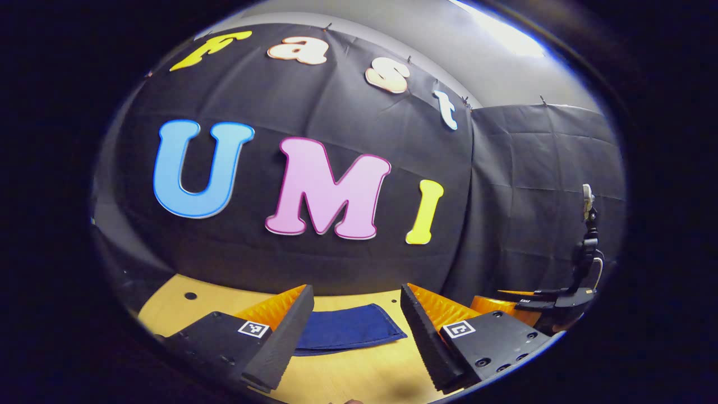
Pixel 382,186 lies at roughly 60.4 centimetres from the camera.
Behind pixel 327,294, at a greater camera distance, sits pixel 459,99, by 24.5 centimetres.
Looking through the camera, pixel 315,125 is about 49.3 centimetres away.
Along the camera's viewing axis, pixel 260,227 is 45.6 centimetres out.
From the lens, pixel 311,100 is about 47.9 centimetres away.
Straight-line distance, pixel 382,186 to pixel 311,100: 41.4 centimetres.
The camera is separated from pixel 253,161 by 42.7 centimetres.
